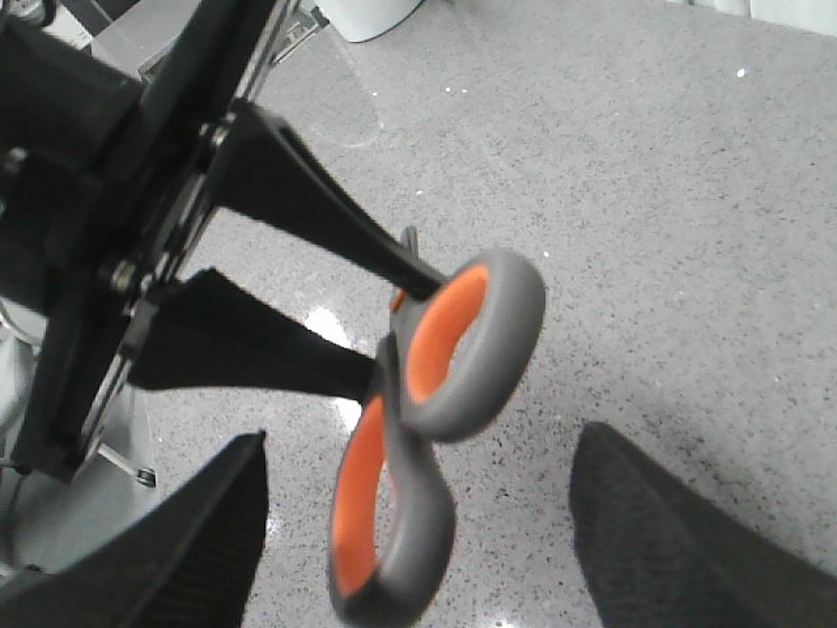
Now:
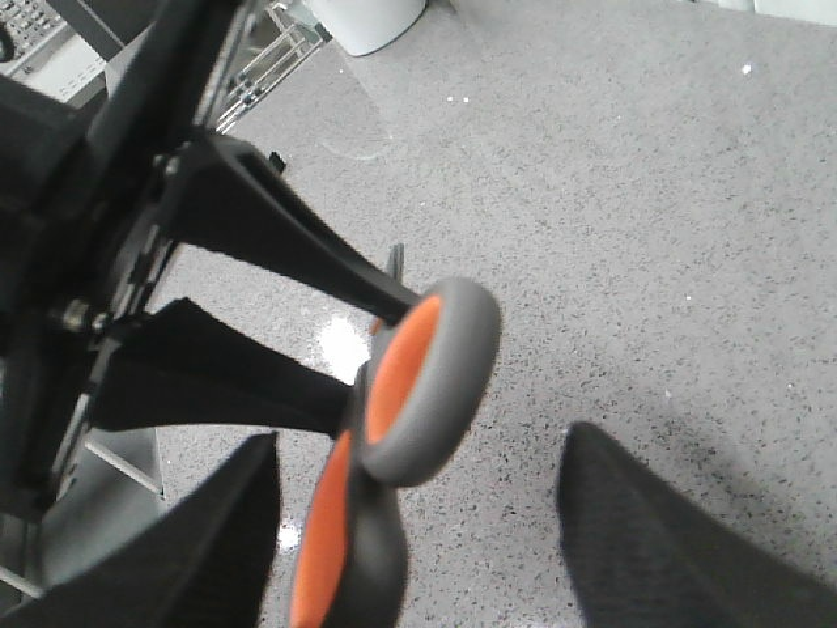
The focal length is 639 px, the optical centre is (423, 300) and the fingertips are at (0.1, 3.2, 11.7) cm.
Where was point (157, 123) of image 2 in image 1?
[203, 94]
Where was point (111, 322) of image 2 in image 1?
[154, 283]
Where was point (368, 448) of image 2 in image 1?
[413, 406]
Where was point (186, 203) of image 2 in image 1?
[230, 172]
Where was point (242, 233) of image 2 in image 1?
[281, 203]
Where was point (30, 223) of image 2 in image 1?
[87, 183]
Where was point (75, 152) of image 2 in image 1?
[128, 117]
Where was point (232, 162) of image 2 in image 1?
[276, 134]
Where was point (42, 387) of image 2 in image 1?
[80, 347]
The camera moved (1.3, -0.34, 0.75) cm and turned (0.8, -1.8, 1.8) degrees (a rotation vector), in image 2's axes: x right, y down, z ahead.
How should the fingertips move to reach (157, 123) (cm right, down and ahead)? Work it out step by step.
Match in image 1: (203, 94)
Lens distortion: small
With the camera's turn undone = (203, 94) rotated by (-0.8, 1.8, -1.8) degrees = (220, 112)
Disparity in x = 220 - 157 = 63 px
Pixels from centre = 220 - 423 = -203 px
Depth = (focal length * move right - pixels from centre * move ahead) / disparity = (639 * 1.3 - (-203) * 0.75) / 63 = (830.7 - (-152.25)) / 63 = 982.95 / 63 = 15.6 cm
Right of the camera = (x - centre x) * depth / focal length = (157 - 423) * 15.6 / 639 = -6.5 cm
Down from the camera = (y - centre y) * depth / focal length = (123 - 300) * 15.6 / 639 = -4.3 cm
From the fingertips = (right, down, depth) - fingertips = (-6.5, -4.3, 15.6) - (0.1, 3.2, 11.7) = (-6.6, -7.5, 3.9) cm
Between the fingers? no
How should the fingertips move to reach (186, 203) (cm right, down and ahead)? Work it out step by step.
Match in image 1: (230, 172)
Lens distortion: small
With the camera's turn undone = (230, 172) rotated by (-0.8, 1.8, -1.8) degrees = (248, 188)
Disparity in x = 248 - 186 = 62 px
Pixels from centre = 248 - 423 = -175 px
Depth = (focal length * move right - pixels from centre * move ahead) / disparity = (639 * 1.3 - (-175) * 0.75) / 62 = (830.7 - (-131.25)) / 62 = 961.95 / 62 = 15.5 cm
Right of the camera = (x - centre x) * depth / focal length = (186 - 423) * 15.5 / 639 = -5.7 cm
Down from the camera = (y - centre y) * depth / focal length = (203 - 300) * 15.5 / 639 = -2.4 cm
From the fingertips = (right, down, depth) - fingertips = (-5.7, -2.4, 15.5) - (0.1, 3.2, 11.7) = (-5.8, -5.6, 3.8) cm
Between the fingers? no
